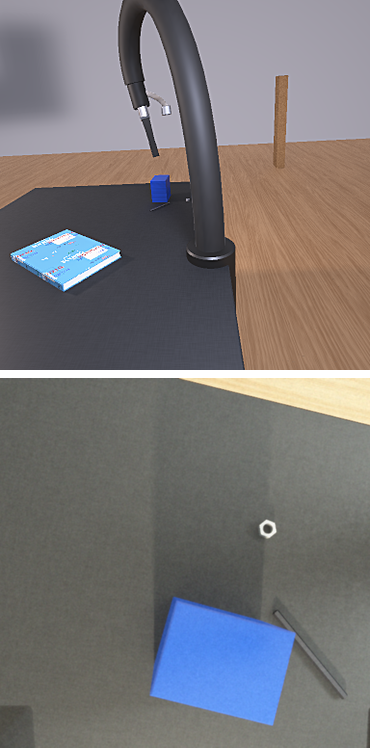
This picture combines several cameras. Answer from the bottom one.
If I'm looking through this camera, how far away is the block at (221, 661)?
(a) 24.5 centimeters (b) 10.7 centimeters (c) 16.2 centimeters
(c) 16.2 centimeters

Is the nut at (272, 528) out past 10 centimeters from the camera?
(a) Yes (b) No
(a) Yes

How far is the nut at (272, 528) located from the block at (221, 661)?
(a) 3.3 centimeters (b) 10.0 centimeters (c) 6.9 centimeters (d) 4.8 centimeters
(b) 10.0 centimeters

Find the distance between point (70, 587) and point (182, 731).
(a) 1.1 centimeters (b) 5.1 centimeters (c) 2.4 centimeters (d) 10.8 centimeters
(d) 10.8 centimeters

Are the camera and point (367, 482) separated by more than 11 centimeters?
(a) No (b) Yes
(b) Yes

